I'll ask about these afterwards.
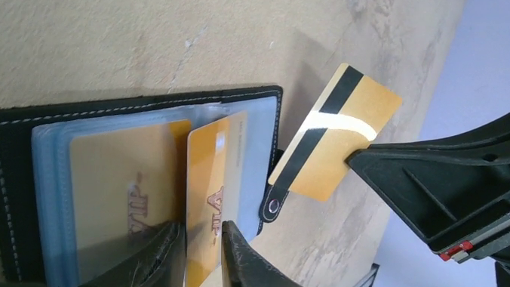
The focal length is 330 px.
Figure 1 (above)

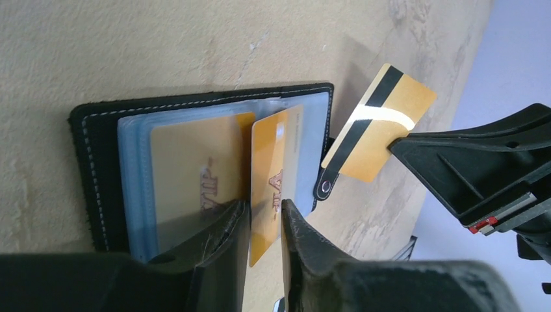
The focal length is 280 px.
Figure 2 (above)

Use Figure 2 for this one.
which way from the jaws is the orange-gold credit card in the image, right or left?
Right

